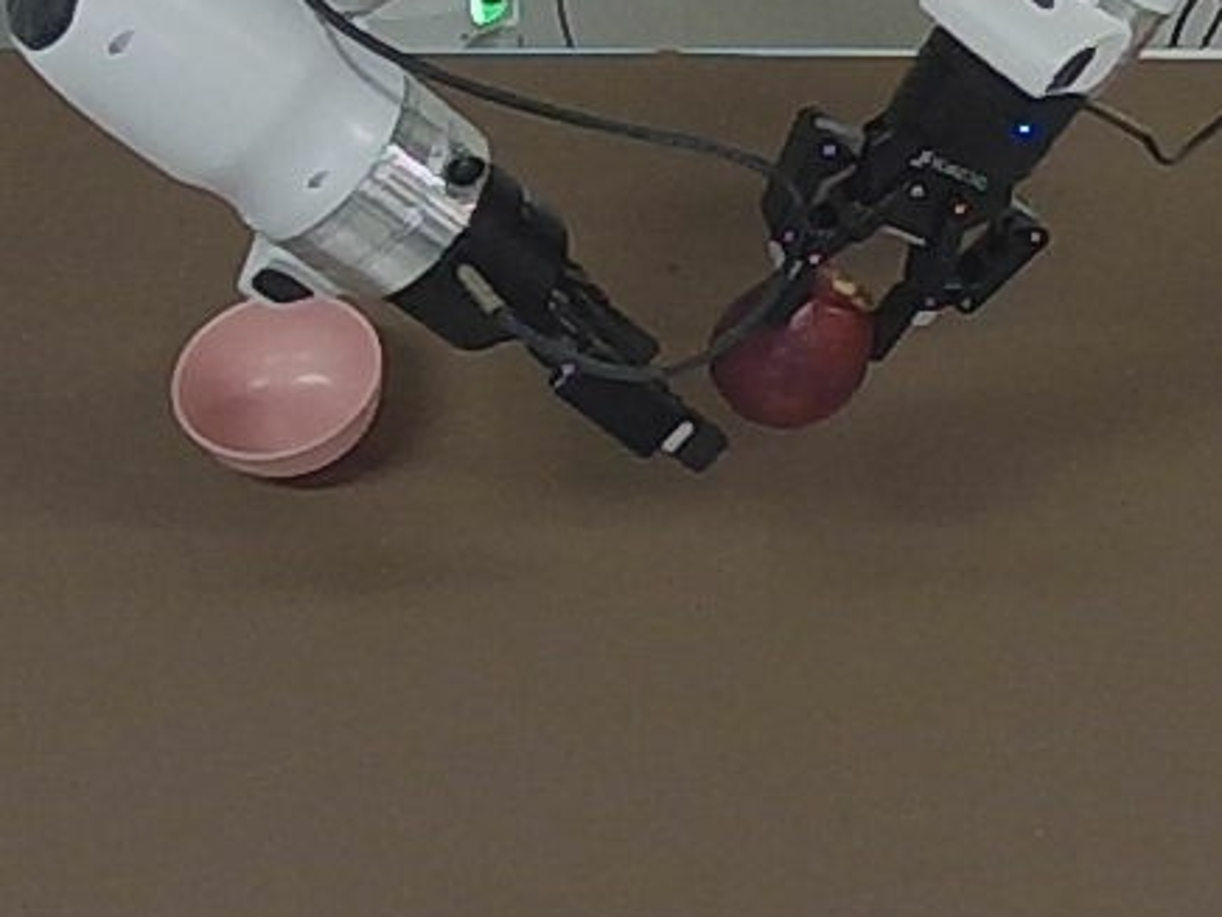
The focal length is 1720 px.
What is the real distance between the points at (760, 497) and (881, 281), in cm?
18.2
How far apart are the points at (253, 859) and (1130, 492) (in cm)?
52.8
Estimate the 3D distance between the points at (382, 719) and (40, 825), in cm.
17.9
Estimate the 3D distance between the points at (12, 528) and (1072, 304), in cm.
65.5
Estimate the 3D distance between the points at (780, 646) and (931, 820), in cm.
13.1
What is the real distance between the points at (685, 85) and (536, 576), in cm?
40.2
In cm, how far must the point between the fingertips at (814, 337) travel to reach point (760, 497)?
20.6
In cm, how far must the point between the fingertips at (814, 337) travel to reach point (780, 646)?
21.3
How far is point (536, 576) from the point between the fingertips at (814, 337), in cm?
25.9
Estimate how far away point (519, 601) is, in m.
0.979
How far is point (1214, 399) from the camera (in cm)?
107.1
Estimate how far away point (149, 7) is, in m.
0.601
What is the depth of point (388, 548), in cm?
100.0
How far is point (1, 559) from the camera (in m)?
0.992
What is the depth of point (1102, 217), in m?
1.161
